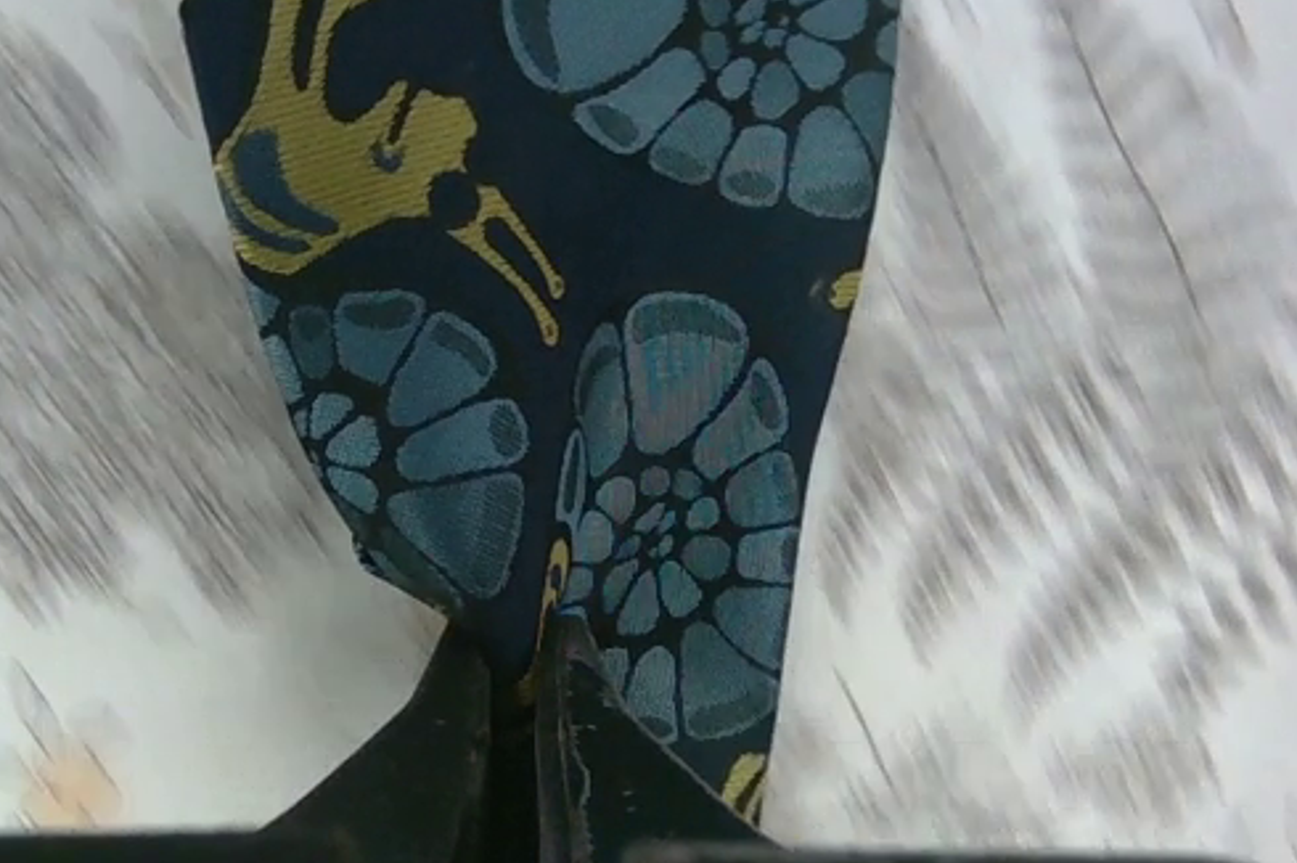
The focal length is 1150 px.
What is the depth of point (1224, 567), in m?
0.153
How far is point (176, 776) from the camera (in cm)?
16.4
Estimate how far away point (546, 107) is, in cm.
12.5
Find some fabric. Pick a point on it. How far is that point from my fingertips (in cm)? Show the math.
Where the fingertips would meet: pixel (523, 644), depth ≈ 14.9 cm
Fabric: pixel (522, 41), depth ≈ 12.3 cm
Forward = object depth − fingertip depth = 12.3 − 14.9 = -2.6 cm
Right of the fingertips ≈ 0.0 cm
Down from the fingertips ≈ -6.8 cm
Total distance = √(forward² + right² + down²) = √((-2.6)² + 0.0² + (-6.8)²) = 7.3 cm
